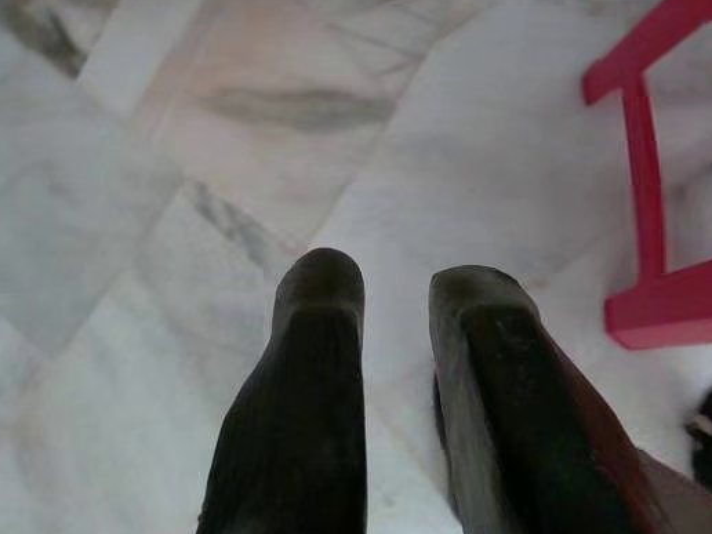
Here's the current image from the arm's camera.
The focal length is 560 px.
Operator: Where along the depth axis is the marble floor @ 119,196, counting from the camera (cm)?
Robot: 76.1 cm
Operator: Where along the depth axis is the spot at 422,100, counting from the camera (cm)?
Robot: 69.1 cm
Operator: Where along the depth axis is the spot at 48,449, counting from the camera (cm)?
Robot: 74.0 cm
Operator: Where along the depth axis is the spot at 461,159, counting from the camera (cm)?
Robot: 67.6 cm
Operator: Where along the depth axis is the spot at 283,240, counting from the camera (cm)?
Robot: 70.5 cm
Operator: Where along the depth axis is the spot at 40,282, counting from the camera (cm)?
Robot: 77.3 cm
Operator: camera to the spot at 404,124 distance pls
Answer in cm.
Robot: 69.2 cm
